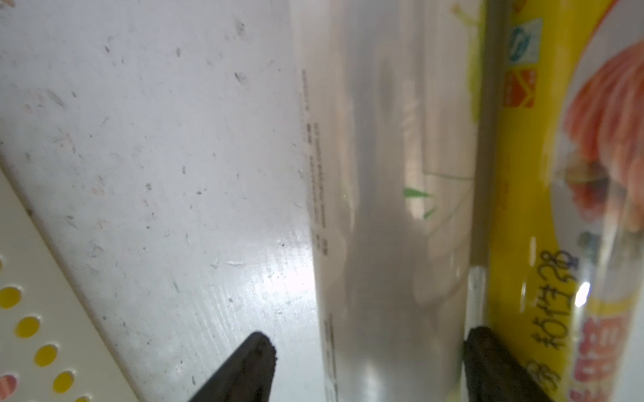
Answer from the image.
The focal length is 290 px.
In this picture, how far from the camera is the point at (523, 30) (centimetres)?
6.1
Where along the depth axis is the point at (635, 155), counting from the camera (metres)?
0.055
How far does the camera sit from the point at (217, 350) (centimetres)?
16.0
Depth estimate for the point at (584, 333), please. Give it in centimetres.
6.9
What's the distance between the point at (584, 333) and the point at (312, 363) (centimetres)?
11.4
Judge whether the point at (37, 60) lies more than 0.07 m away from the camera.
yes
